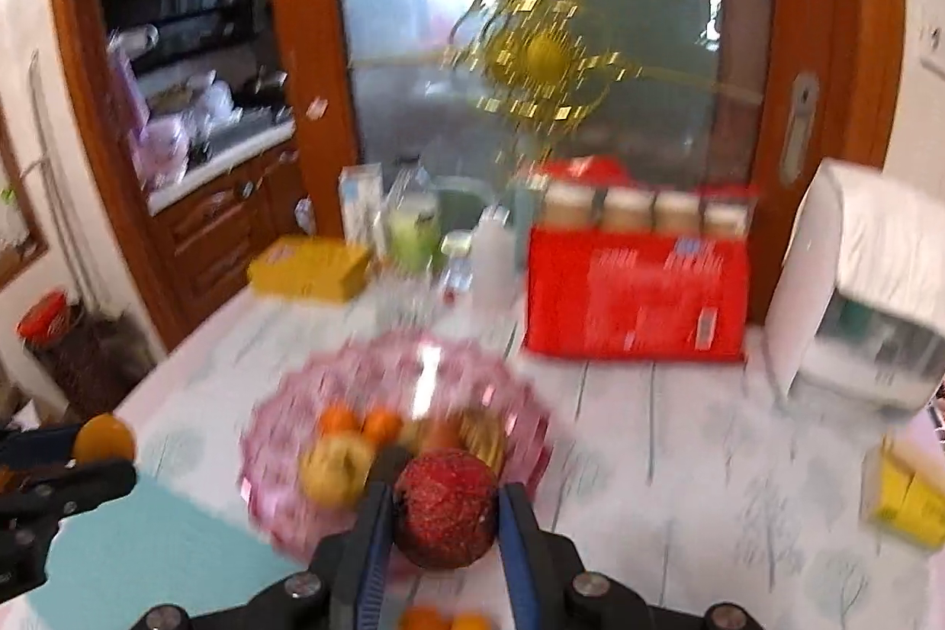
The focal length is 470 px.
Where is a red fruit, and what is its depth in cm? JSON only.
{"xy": [448, 490], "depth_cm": 11.3}
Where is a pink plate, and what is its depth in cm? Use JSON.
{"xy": [419, 374], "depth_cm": 49.7}
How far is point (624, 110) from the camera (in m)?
0.515
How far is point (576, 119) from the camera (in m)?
0.545
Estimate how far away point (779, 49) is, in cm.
35.1
